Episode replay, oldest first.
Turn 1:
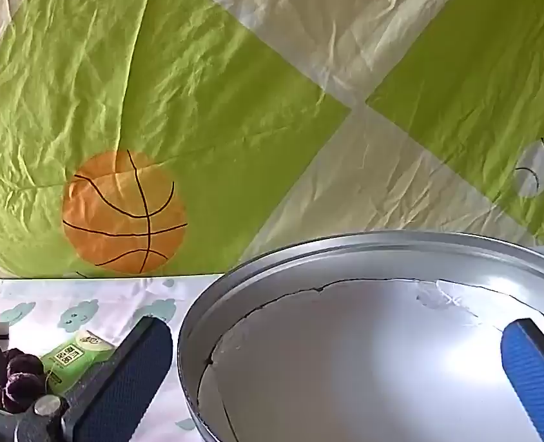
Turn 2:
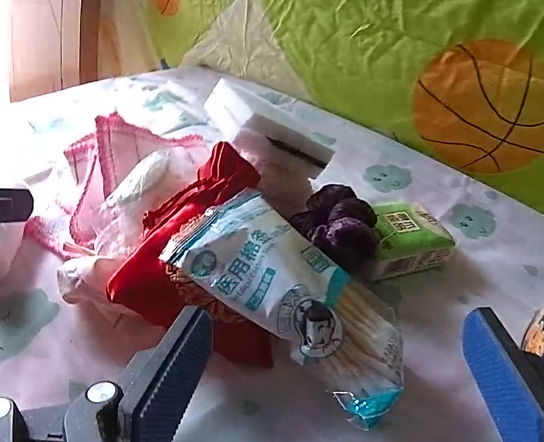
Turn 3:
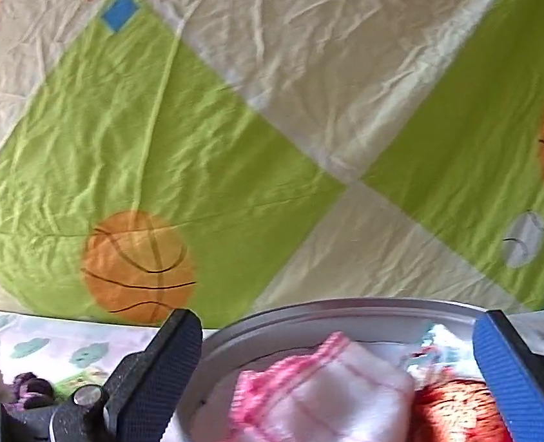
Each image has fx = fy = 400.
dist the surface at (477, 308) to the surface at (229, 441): 0.24 metres
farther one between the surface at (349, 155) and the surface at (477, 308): the surface at (349, 155)
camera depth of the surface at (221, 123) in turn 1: 0.36 metres
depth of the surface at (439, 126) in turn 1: 0.38 metres
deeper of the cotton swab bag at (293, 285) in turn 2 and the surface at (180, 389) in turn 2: the cotton swab bag at (293, 285) in turn 2
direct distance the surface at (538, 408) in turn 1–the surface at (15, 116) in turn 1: 0.48 metres
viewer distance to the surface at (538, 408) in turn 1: 0.08 metres
